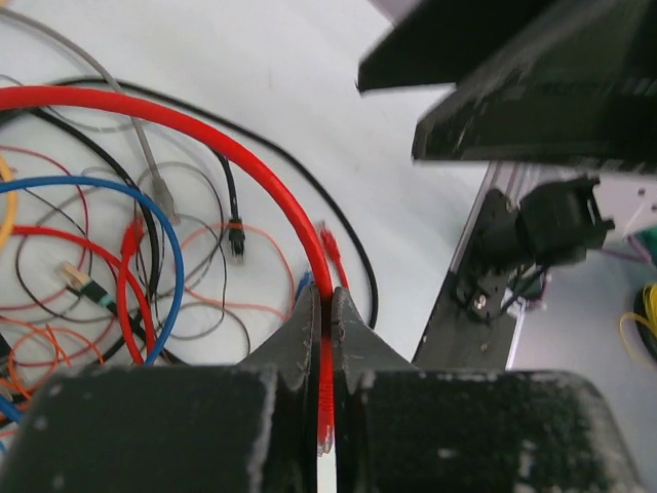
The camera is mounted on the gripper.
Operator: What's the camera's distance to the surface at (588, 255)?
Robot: 25.3 inches.
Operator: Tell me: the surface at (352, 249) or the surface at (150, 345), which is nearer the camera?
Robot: The surface at (150, 345).
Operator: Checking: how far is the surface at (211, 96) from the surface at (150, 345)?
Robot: 10.1 inches.
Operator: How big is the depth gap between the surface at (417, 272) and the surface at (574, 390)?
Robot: 17.0 inches.
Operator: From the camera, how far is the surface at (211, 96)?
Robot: 16.1 inches.
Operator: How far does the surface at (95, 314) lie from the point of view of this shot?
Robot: 11.9 inches.
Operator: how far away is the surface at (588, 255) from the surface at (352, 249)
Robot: 17.5 inches.
